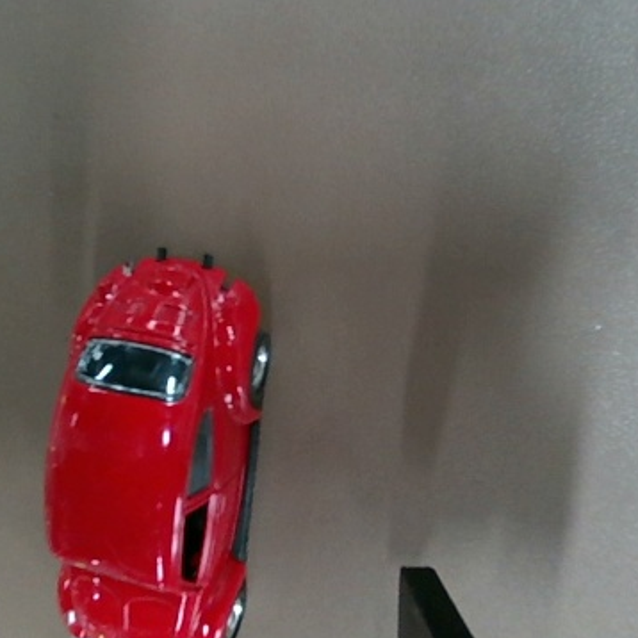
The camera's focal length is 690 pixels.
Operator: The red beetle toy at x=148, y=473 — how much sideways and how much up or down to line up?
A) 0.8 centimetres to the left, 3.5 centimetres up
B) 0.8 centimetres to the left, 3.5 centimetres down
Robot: A
